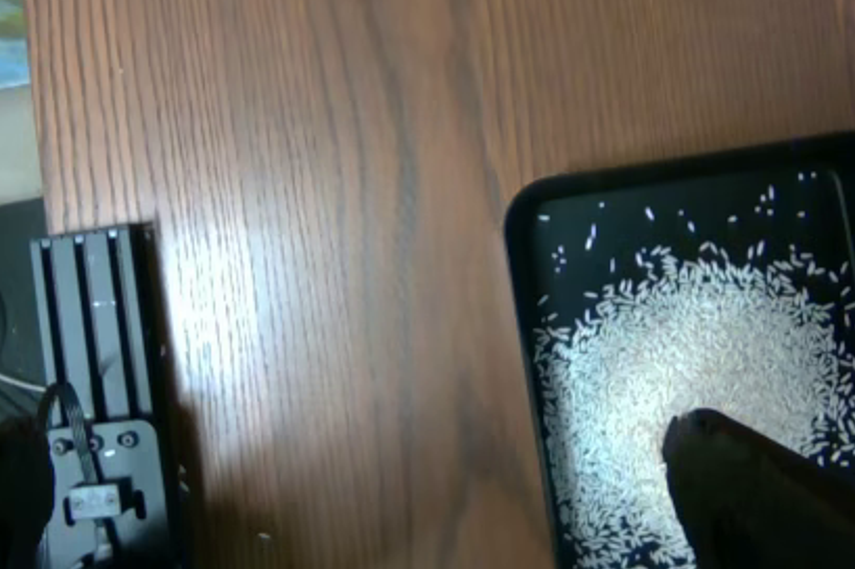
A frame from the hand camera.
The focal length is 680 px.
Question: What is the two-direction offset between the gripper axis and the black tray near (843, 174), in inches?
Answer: right: 9.6; down: 2.3

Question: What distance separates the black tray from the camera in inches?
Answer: 13.2

